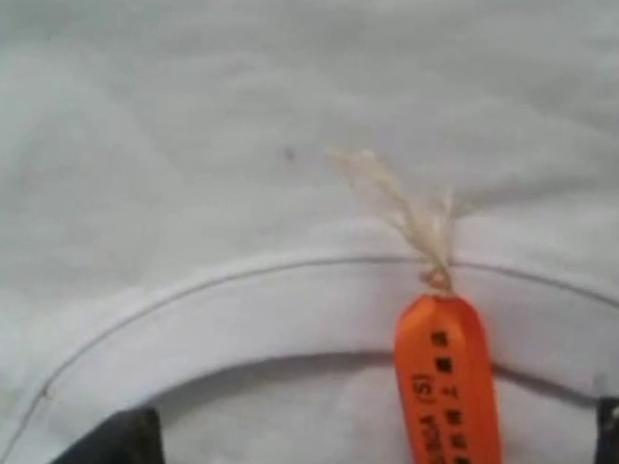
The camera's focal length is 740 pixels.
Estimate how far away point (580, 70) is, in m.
0.13
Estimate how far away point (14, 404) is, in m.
0.17
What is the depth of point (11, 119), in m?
0.16
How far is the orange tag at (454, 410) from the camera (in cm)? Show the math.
True span ≈ 1.7 cm
Endpoints: (406, 417), (494, 406)
Span in pixels = √((494 - 406)² + (417 - 406)²) = 89 px
Depth = focal length · true span / span in pixels = 740 · 1.7 / 89 = 14.1 cm
